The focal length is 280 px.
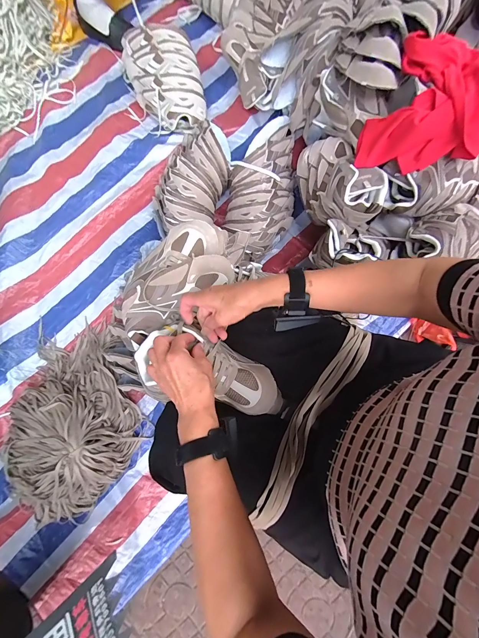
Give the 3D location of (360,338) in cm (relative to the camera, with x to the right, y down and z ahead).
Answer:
(20.7, 3.3, 47.6)

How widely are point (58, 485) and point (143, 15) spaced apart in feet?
4.828

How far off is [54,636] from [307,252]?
1.011 metres

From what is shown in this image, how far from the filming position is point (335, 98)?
619 mm

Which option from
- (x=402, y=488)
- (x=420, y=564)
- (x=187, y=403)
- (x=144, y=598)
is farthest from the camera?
(x=144, y=598)

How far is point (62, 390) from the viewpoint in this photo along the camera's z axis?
2.313 feet

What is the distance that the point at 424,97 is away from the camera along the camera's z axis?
52.0cm

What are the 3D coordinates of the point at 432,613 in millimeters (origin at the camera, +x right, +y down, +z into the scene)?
(110, 168, 159)

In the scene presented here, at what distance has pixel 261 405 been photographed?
0.461 meters

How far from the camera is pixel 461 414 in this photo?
0.689ft

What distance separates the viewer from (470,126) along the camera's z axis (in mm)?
522

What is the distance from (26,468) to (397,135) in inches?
42.68

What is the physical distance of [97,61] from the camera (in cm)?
89.7

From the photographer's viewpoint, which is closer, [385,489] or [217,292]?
[385,489]

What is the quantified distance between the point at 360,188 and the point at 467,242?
0.238 m

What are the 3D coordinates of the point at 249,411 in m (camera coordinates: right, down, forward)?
(0.017, 0.156, 0.469)

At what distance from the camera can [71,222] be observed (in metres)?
0.859

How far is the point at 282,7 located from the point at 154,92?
417 mm

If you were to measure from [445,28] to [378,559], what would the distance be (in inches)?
35.08

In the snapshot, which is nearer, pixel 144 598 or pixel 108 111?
pixel 144 598

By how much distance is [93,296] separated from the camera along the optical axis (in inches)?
32.21

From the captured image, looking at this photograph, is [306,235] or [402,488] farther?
[306,235]

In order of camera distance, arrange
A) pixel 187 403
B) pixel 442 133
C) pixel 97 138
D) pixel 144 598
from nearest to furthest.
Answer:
pixel 187 403
pixel 442 133
pixel 144 598
pixel 97 138
